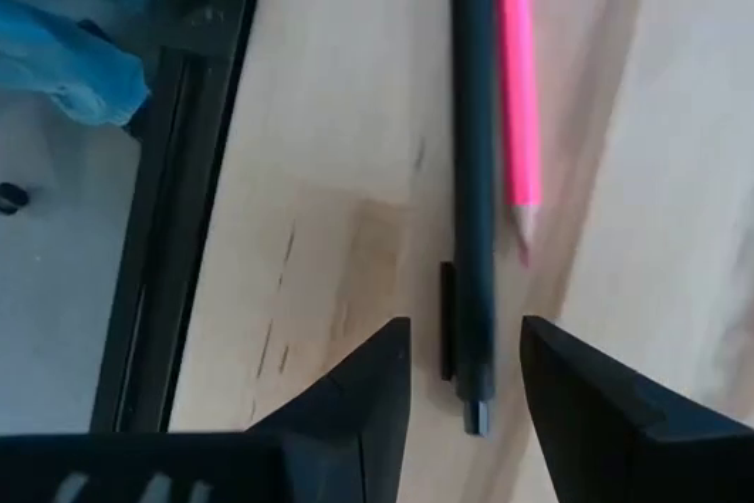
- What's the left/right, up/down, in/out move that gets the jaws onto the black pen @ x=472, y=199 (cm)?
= left by 0.0, up by 2.9, forward by 1.5
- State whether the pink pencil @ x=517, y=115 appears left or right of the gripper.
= right
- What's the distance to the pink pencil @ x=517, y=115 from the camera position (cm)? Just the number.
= 11.2
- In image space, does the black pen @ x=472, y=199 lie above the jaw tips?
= yes
